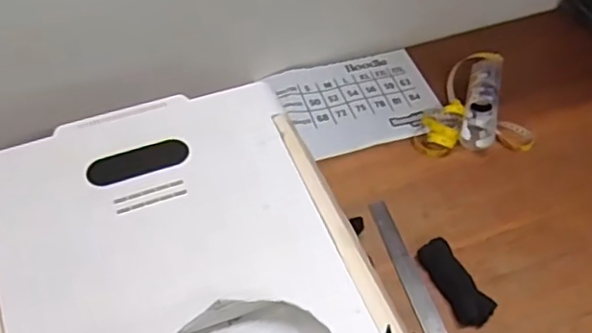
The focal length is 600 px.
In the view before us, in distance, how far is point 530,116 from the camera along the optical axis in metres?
1.105

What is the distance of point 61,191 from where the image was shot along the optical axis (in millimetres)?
702

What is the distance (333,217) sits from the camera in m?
0.690

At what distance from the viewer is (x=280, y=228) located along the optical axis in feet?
2.250

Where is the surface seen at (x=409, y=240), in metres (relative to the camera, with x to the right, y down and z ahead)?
(0.168, 0.110, 0.878)

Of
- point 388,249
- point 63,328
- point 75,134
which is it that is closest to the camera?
point 63,328

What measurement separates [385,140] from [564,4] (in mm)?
527

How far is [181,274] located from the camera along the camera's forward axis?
66.8 centimetres

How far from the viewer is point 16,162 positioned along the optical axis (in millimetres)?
729

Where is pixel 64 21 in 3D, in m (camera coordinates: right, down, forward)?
(-0.391, -0.245, 1.023)

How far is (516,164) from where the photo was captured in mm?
947

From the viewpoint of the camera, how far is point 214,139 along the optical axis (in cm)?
75.3

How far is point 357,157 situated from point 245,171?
0.304 metres

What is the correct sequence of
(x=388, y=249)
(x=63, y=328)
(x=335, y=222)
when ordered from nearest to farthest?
(x=63, y=328), (x=335, y=222), (x=388, y=249)

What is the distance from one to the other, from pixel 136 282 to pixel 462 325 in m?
0.426

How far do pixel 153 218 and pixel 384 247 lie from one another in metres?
0.345

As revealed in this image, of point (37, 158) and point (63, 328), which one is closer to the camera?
point (63, 328)

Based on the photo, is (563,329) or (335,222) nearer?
(335,222)

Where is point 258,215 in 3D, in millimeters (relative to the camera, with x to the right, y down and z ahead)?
(-44, 57, 694)

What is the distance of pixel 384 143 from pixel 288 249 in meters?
0.383

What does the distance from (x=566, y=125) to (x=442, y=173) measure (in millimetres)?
281

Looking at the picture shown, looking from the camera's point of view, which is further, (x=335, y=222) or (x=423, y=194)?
(x=423, y=194)

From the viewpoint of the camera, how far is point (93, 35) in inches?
41.67
